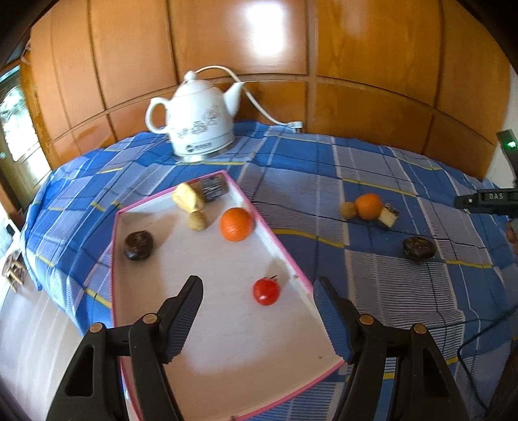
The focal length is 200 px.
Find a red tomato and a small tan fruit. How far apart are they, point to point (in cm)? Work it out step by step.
Red tomato: at (266, 291), depth ≈ 17.1 cm
Small tan fruit: at (197, 221), depth ≈ 24.5 cm
Gap across the image ≈ 10.5 cm
Depth gap = 24.5 − 17.1 = 7.4 cm
Straight-line distance = √(gap across the image² + depth gap²) = √(10.5² + 7.4²) = 12.8 cm
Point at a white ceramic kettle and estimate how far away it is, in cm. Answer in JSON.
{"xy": [197, 123], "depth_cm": 34.7}
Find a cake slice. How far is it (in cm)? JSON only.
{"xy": [389, 214], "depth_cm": 23.1}
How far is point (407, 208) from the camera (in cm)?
27.7
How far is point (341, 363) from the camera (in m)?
0.116
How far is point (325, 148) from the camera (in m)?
0.421
